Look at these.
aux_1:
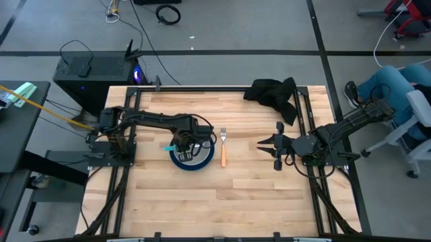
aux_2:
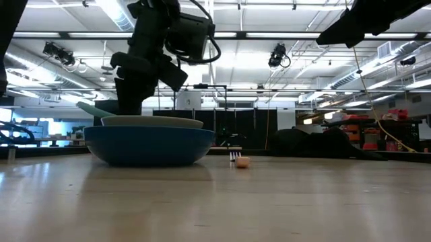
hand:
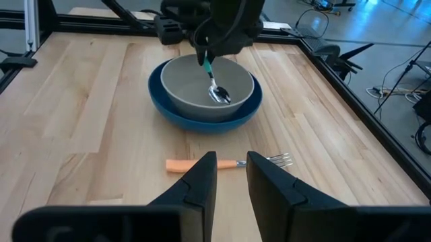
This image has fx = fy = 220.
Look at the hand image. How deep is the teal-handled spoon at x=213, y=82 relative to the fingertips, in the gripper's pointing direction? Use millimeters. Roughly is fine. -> 340
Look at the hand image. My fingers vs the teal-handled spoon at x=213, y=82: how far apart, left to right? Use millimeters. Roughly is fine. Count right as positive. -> -13
